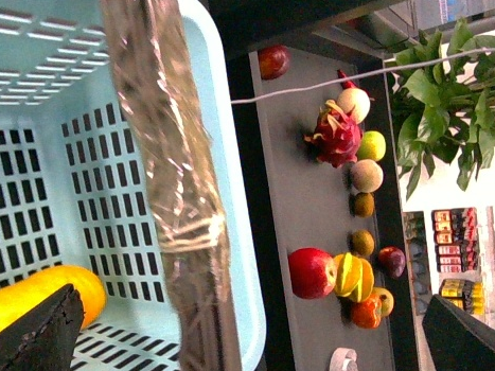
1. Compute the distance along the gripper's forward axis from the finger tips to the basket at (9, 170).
Approx. 11.0in.
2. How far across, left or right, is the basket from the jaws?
Left 7.5in.
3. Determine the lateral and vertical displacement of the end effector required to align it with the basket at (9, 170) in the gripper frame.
Left 7.5in; down 3.1in.
